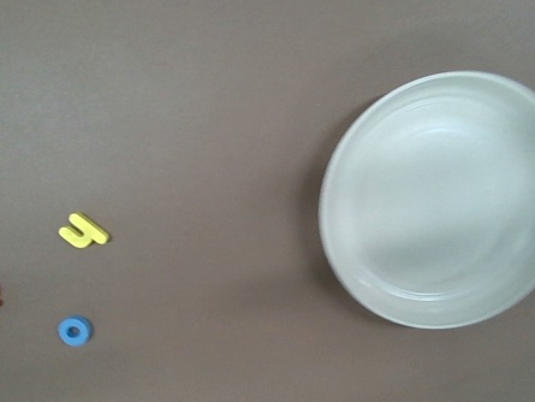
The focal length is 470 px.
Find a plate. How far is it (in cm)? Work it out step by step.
Position in the image: (450, 191)
Opposite edges: (449, 72), (449, 326)
Span in the image = 326 − 72 = 254 px
Actual span ≈ 20.0 cm
Distance from the camera = focal length × actual span ÷ span in the image = 470 × 20.0 ÷ 254 = 37.0 cm
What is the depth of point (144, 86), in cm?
35.2
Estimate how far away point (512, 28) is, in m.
0.348
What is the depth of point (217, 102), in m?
0.356
